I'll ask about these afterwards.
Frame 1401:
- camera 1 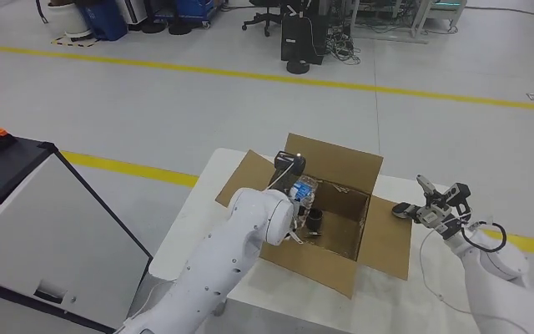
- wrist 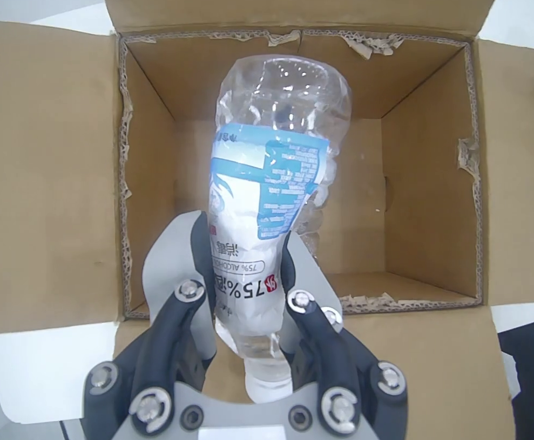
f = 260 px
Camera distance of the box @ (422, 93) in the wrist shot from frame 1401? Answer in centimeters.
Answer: 28.9 centimeters
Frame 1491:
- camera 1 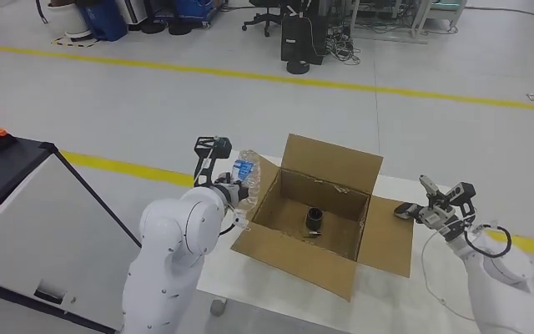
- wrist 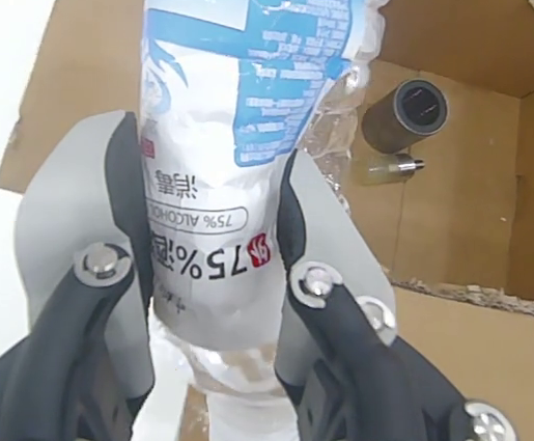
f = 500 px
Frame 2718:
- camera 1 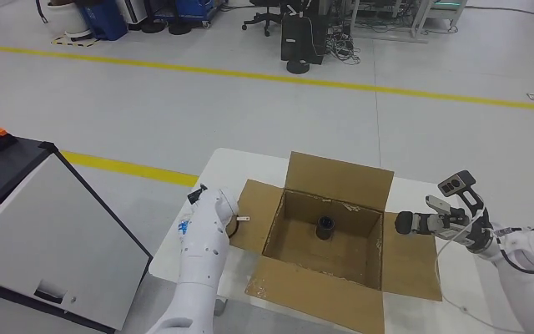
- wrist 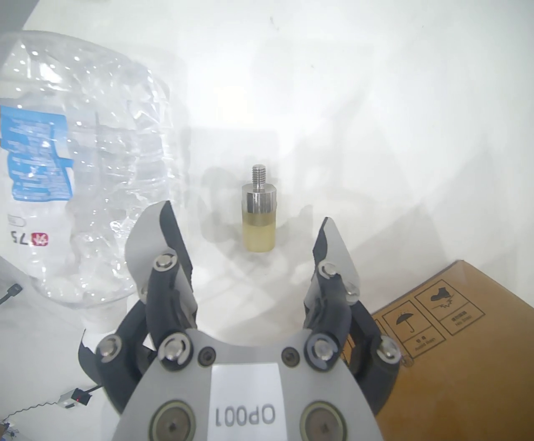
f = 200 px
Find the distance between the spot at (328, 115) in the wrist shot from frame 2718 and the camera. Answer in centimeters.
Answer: 13.4 centimeters
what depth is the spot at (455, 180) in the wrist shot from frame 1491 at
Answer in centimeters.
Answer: 49.7 centimeters
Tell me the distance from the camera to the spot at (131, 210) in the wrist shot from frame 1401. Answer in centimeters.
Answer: 20.8 centimeters
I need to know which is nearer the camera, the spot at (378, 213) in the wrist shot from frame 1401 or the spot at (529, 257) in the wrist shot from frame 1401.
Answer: the spot at (529, 257) in the wrist shot from frame 1401
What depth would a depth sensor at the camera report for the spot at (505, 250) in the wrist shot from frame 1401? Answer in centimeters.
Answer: 21.3 centimeters
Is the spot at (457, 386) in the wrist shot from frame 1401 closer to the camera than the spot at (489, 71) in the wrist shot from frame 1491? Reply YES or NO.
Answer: YES
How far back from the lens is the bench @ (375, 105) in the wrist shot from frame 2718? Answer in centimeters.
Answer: 13.2 centimeters
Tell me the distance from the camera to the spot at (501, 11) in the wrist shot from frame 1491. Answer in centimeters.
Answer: 38.3 centimeters
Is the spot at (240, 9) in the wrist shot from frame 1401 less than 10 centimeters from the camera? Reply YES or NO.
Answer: NO
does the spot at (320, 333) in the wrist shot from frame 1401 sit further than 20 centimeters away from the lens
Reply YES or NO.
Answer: NO
